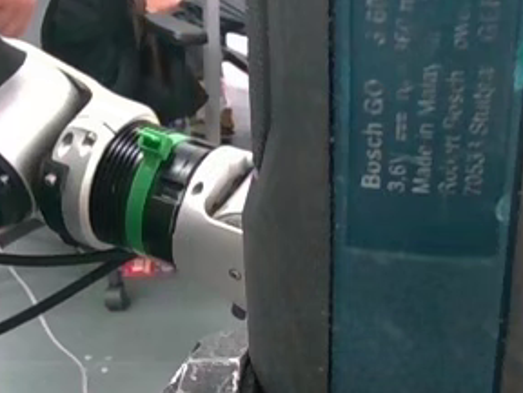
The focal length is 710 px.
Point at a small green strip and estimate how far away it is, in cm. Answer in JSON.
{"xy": [157, 142], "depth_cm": 27.9}
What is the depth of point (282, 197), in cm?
6.3
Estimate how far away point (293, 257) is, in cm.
6.4
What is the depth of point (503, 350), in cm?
6.4
